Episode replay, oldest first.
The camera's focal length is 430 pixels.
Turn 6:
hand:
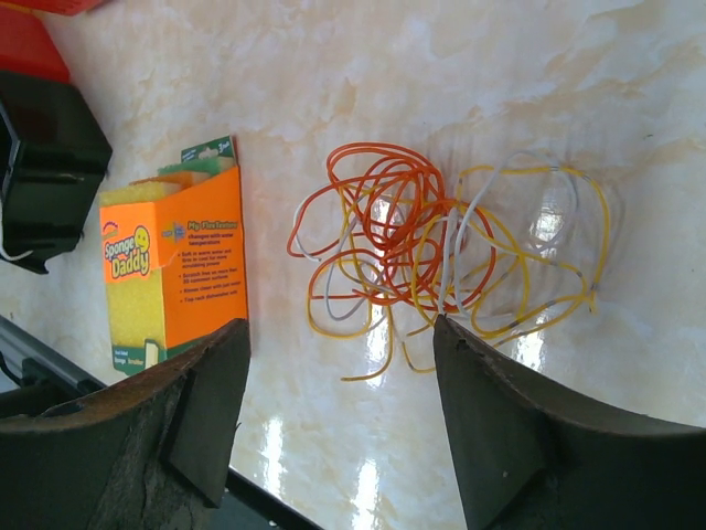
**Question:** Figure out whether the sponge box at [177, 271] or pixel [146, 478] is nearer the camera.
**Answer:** Pixel [146, 478] is the nearer one.

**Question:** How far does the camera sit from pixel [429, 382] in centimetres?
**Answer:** I'd say 23.2cm.

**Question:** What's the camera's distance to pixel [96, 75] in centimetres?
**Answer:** It's 41.3cm away.

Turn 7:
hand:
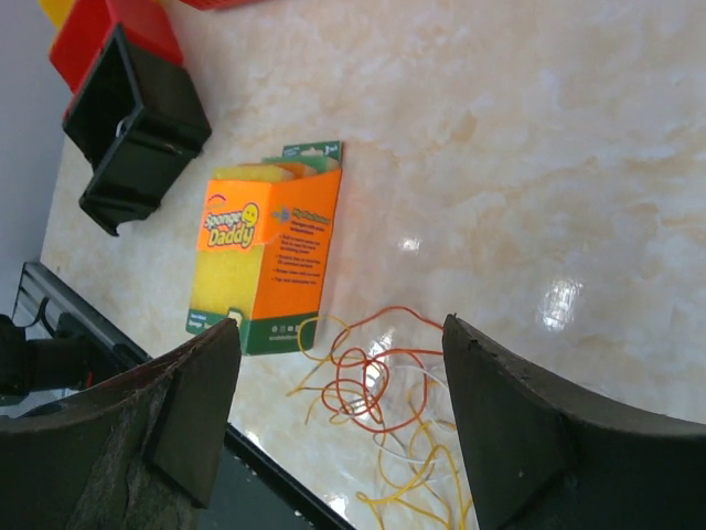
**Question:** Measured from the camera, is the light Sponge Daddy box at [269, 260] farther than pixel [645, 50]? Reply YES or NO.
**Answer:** YES.

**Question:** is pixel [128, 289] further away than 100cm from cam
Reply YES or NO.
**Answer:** NO.

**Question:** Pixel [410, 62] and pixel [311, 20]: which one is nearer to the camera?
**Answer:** Pixel [410, 62] is nearer the lens.

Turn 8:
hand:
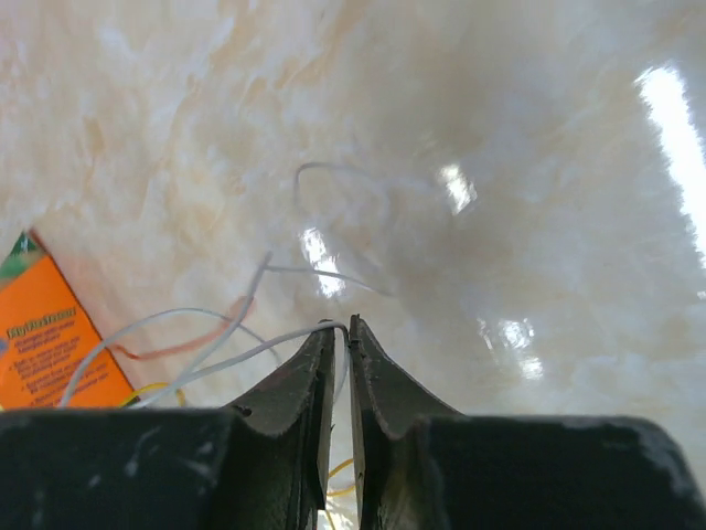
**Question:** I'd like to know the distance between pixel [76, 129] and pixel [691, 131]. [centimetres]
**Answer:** 28.2cm or so.

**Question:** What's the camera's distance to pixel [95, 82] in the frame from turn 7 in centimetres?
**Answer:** 44.3cm or so.

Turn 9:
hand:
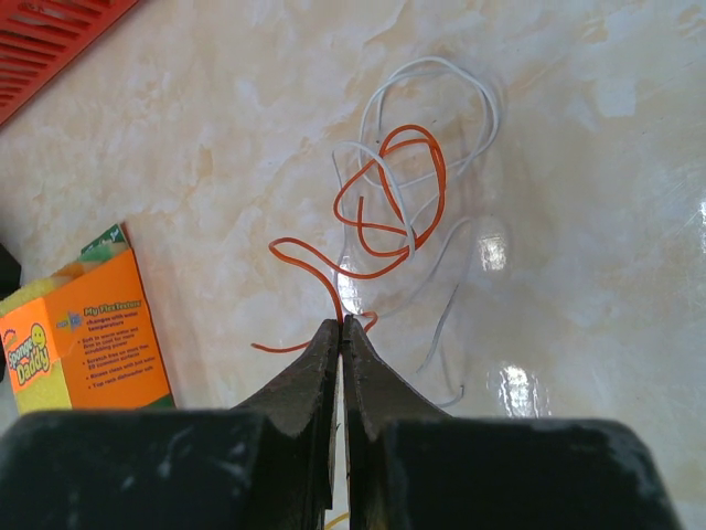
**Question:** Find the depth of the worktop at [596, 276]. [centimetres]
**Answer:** 16.8cm.

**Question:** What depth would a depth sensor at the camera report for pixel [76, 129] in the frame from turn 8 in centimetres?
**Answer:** Close to 24.0cm.

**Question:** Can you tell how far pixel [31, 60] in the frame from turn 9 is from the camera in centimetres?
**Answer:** Maybe 30.2cm.

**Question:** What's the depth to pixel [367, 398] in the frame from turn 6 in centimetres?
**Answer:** Depth: 25.8cm.

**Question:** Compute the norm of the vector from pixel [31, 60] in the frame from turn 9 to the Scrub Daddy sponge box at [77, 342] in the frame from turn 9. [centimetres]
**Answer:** Somewhere around 20.5cm.

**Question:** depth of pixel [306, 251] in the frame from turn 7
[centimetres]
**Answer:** It's roughly 30.7cm from the lens.

